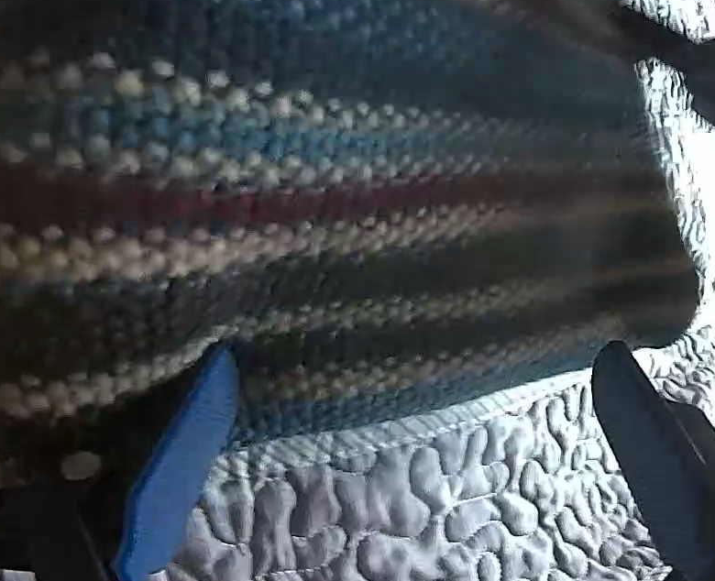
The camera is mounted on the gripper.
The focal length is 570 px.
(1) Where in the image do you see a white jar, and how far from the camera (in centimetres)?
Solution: No white jar in view.
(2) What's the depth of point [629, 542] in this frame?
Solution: 26.9 centimetres.
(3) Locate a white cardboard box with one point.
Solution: Can't see any white cardboard box.
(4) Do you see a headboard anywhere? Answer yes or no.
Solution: No.
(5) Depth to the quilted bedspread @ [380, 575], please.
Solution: 16.4 centimetres.
